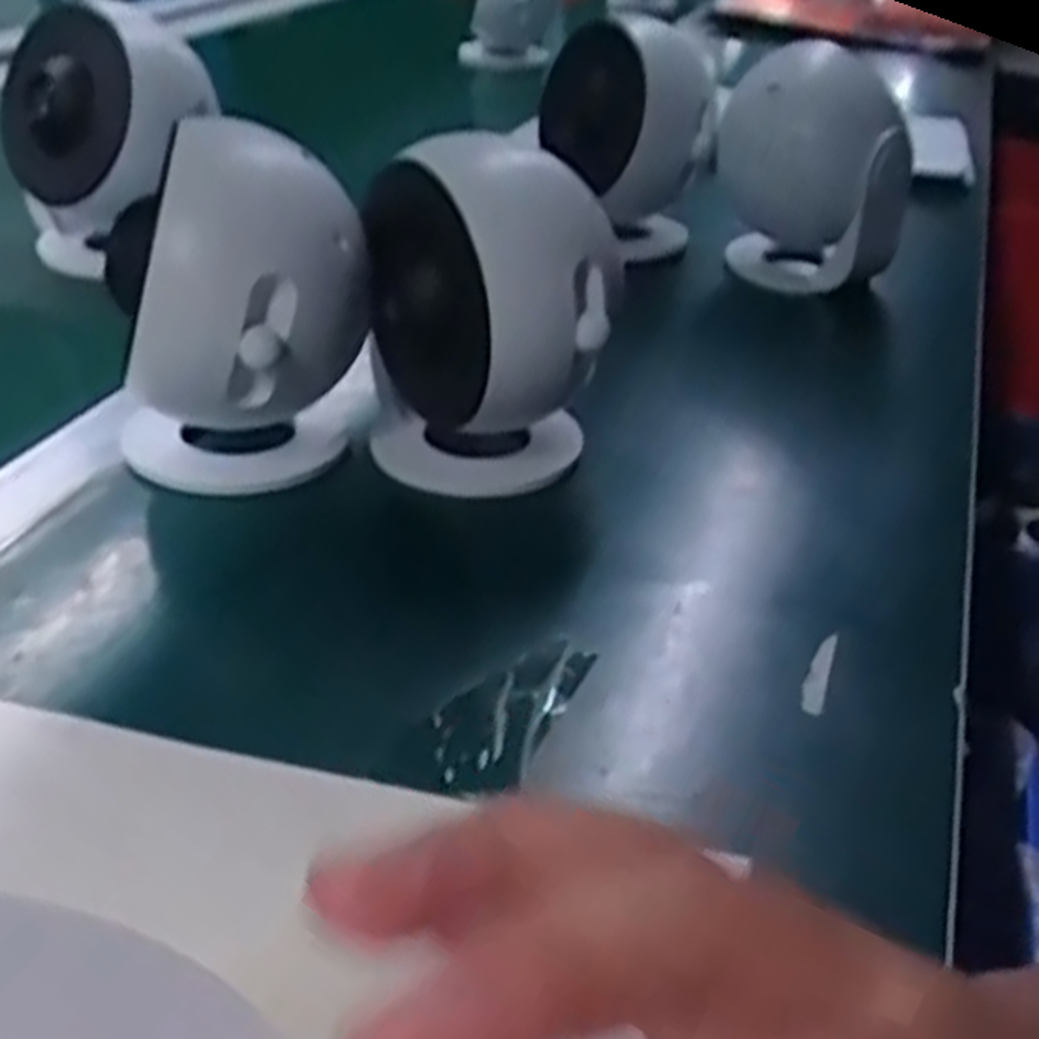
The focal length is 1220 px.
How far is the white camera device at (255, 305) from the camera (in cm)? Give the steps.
Endpoints: (233, 116), (233, 496)
Real span ≈ 15.0 cm
Apparent span = 496 - 116 = 380 px
Depth = focal length × real span / apparent span = 1220 × 15.0 / 380 = 48.2 cm
